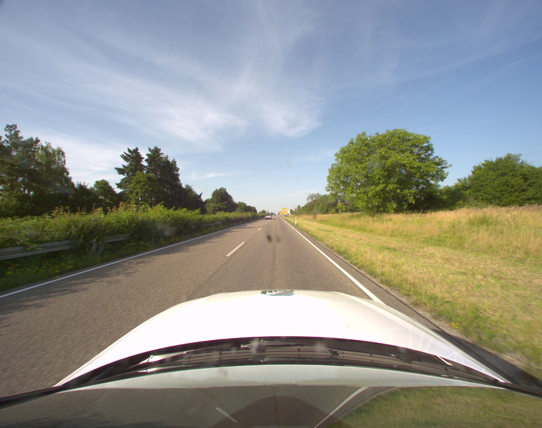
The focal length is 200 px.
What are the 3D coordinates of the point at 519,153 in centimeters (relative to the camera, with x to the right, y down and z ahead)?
(3100, -740, 2567)

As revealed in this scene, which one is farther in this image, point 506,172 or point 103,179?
point 103,179

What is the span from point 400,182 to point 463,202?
1028cm

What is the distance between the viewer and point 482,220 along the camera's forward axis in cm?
1043

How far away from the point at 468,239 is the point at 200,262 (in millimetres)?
10291

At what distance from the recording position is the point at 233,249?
29.3 ft

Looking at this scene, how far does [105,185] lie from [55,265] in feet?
108

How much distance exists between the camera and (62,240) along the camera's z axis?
6.35 metres

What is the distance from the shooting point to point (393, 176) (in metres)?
20.9

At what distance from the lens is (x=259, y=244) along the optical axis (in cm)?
1036

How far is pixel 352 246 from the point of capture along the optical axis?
8795 millimetres

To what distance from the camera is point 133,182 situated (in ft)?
128

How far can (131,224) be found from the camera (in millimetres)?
9269

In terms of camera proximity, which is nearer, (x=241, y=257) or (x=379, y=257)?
(x=379, y=257)

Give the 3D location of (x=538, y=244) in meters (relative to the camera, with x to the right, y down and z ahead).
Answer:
(8.02, 0.95, 6.16)

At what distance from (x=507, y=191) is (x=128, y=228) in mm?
37748

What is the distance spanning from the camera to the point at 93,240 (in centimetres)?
715

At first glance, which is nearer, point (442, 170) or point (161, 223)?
point (161, 223)

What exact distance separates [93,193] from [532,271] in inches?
1546

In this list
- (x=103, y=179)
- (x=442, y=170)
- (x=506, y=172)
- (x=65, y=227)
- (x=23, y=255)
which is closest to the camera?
(x=23, y=255)

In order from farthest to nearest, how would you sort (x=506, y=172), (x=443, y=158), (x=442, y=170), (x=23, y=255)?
1. (x=506, y=172)
2. (x=442, y=170)
3. (x=443, y=158)
4. (x=23, y=255)

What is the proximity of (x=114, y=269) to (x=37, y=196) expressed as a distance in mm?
26986

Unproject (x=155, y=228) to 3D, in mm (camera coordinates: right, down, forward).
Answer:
(-6392, 818, 10854)
